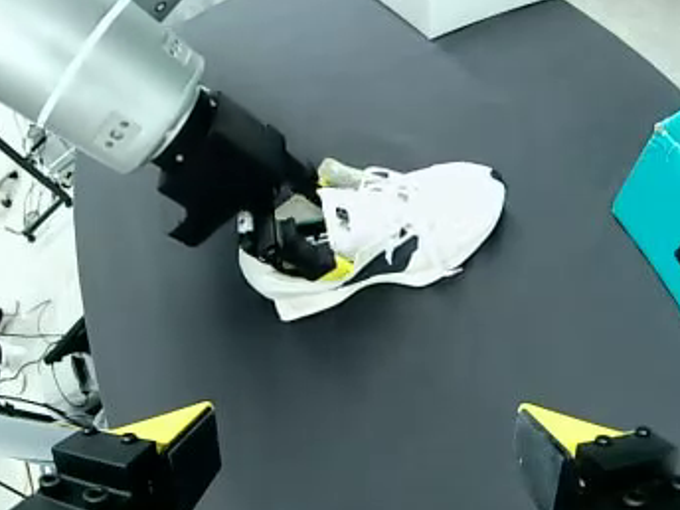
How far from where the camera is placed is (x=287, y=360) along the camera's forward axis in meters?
0.439

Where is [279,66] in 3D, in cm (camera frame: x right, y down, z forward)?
(-10.7, -32.2, 65.4)

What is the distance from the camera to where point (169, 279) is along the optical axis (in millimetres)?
521

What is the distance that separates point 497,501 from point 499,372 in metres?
0.132

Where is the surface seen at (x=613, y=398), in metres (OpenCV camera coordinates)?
(0.278, 0.147, 0.339)

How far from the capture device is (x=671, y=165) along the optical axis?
28.9cm

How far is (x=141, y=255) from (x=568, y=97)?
654 millimetres

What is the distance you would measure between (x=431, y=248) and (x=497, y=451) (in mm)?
215

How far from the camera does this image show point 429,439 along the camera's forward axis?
14.61 inches

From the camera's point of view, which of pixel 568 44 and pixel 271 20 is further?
pixel 271 20

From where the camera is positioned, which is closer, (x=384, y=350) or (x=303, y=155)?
(x=384, y=350)

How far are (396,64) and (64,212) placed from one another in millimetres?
1958

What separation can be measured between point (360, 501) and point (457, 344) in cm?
18.8

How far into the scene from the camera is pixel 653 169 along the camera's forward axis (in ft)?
1.036

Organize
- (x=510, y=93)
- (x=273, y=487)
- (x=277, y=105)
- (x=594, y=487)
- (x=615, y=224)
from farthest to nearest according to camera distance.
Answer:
(x=277, y=105)
(x=510, y=93)
(x=615, y=224)
(x=273, y=487)
(x=594, y=487)

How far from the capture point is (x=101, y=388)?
47.9cm

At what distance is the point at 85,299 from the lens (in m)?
0.547

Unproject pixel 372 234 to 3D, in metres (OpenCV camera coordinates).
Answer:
(0.031, -0.020, 0.388)

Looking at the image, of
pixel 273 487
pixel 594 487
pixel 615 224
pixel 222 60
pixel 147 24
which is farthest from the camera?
pixel 222 60

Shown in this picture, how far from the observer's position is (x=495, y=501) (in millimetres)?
330

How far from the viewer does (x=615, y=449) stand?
0.065 m

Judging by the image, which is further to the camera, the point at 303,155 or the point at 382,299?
the point at 303,155

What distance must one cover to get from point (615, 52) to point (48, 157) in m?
2.267
